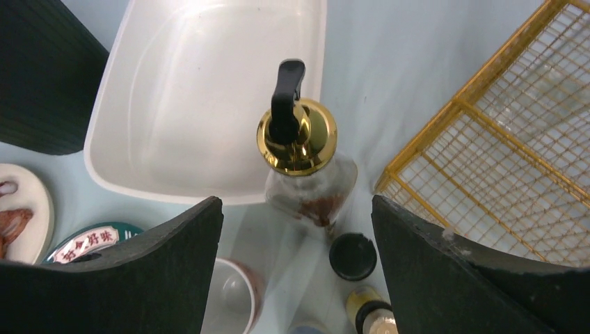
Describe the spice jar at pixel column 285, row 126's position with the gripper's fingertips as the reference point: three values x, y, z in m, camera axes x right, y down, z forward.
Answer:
(-0.004, -0.032, -0.039)
